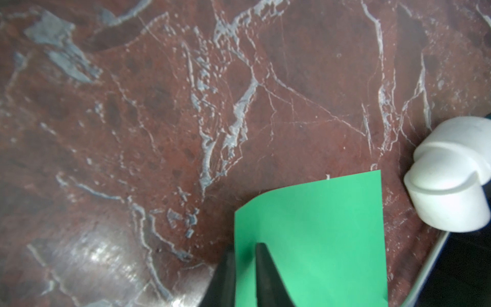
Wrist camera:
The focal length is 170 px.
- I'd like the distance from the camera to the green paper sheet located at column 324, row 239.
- Approximately 112 mm.
